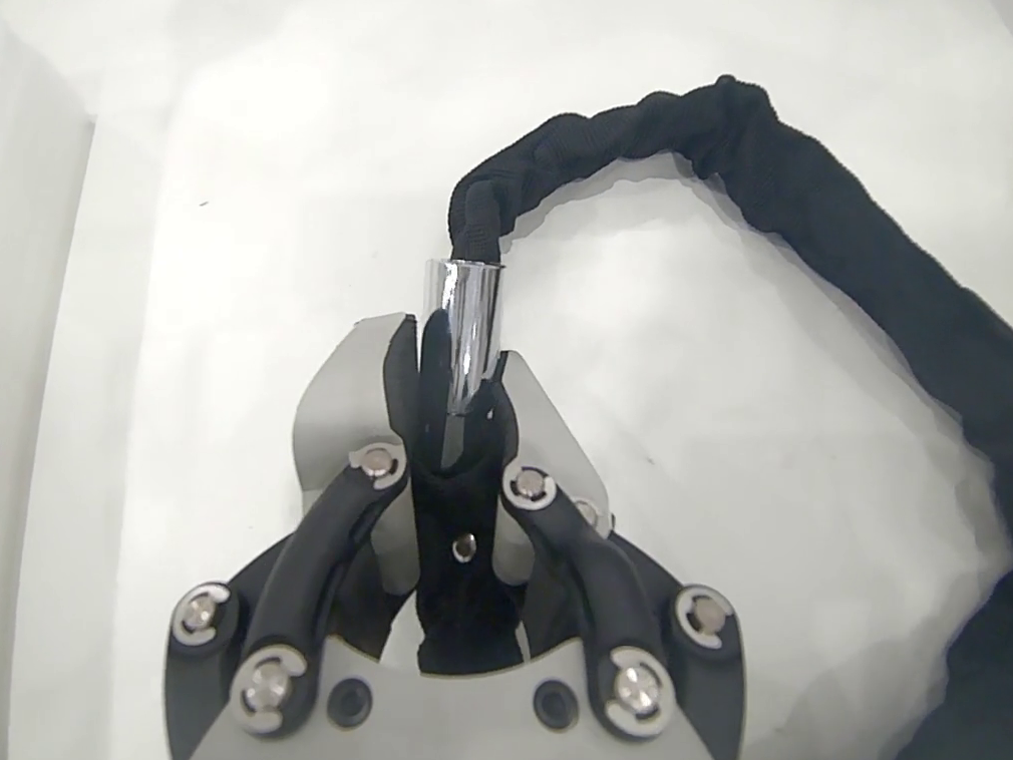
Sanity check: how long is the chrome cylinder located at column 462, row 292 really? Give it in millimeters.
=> 50 millimeters.
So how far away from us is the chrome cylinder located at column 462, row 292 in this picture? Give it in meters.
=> 0.121 meters.
